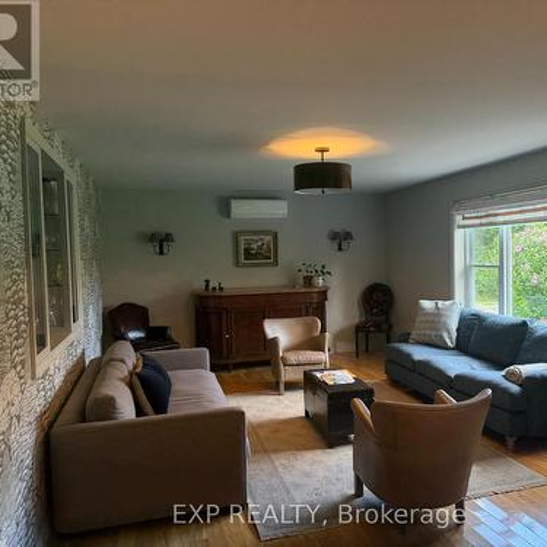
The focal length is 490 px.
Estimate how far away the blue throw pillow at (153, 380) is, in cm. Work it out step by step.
Edge pixels: (141, 355), (167, 412)
Real size ≈ 38.5 cm
Size in the image = √((167 − 141)² + (412 − 355)²) = 63 px
Distance from the camera = focal length × real size / size in the image = 490 × 38.5 / 63 = 299.4 cm
